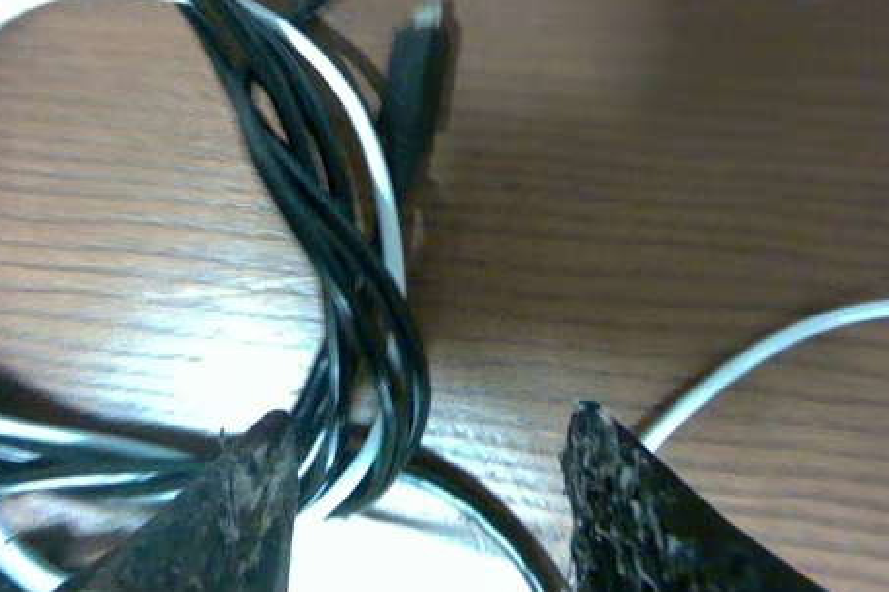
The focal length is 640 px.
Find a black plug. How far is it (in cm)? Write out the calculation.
Position in the image: (412, 110)
Endpoints: (385, 93), (448, 105)
Span in the image = sqrt((448 - 385)^2 + (105 - 93)^2) = 64 px
Real span: about 1.3 cm
Depth = focal length * real span / span in the image = 640 * 1.3 / 64 = 13.0 cm
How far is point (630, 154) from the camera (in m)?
0.128
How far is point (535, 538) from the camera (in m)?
0.132
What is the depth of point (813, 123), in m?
0.125
